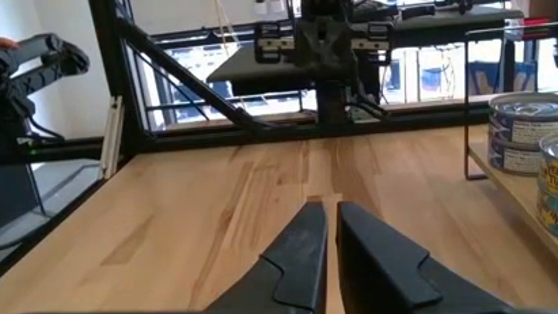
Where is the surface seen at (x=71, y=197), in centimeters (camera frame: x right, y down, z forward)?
(-29.9, 5.8, 64.7)

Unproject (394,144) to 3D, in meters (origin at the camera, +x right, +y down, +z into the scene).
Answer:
(0.181, -0.019, 0.686)

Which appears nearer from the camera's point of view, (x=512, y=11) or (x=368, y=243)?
(x=368, y=243)

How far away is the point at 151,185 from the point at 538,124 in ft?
1.65

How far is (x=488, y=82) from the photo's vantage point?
269.1 centimetres

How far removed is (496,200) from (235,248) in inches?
11.50

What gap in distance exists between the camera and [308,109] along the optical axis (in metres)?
0.84

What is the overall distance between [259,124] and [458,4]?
656 millimetres

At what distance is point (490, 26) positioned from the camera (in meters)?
0.99

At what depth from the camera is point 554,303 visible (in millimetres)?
329

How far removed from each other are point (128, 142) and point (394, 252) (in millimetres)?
765

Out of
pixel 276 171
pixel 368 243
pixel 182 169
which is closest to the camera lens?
pixel 368 243

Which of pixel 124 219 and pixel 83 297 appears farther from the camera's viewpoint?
pixel 124 219

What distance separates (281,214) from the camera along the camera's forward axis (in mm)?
519

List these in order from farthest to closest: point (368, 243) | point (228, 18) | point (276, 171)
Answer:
point (228, 18) → point (276, 171) → point (368, 243)

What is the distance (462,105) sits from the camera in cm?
76.6

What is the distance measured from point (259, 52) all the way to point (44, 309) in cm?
38.6

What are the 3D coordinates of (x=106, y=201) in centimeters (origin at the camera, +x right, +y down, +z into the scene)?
(-23.7, 6.1, 61.8)

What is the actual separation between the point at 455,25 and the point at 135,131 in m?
0.74

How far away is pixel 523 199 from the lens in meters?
0.39

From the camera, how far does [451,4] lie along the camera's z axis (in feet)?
3.62

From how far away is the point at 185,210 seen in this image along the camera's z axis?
563 mm

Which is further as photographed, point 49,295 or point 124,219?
point 124,219
